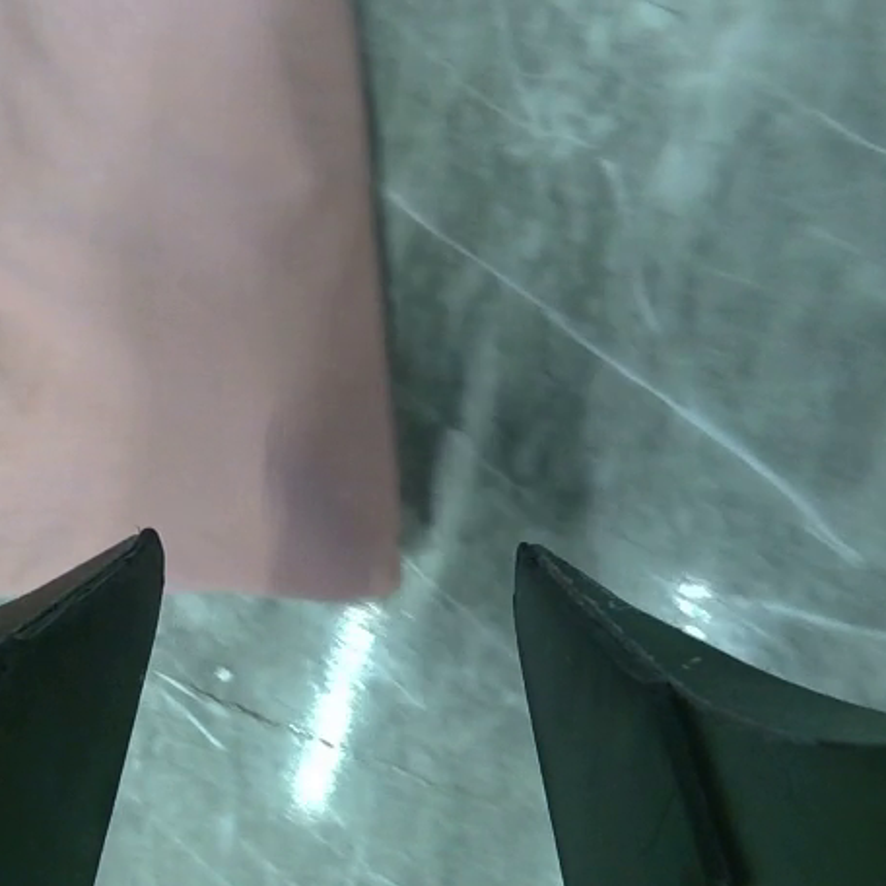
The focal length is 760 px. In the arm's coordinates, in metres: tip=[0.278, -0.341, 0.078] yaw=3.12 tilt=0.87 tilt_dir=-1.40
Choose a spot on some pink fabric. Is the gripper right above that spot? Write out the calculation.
Pink fabric: at (65, 311)
Where the gripper would land: (398, 523)
Gap right in the picture ≈ -0.101 m
Gap up in the picture ≈ 0.062 m
Picture right, in the arm's axes = (cos(yaw), sin(yaw)) = (cos(3.12), sin(3.12)) = (-1.000, 0.022)
Picture up, in the arm's axes = (-sin(yaw), cos(yaw)) = (-0.022, -1.000)
Move = gap right · picture right + gap up · picture up = -0.101 · (-1.000, 0.022) + 0.062 · (-0.022, -1.000) = (0.100, -0.064) m
Target = tip + move = (0.278, -0.341) + (0.100, -0.064) = (0.378, -0.405) m
Length of the move = √(0.100² + (-0.064)²) = 0.119 m
Lined up (within 0.02 m)? 0.119 ≥ 0.02, so no
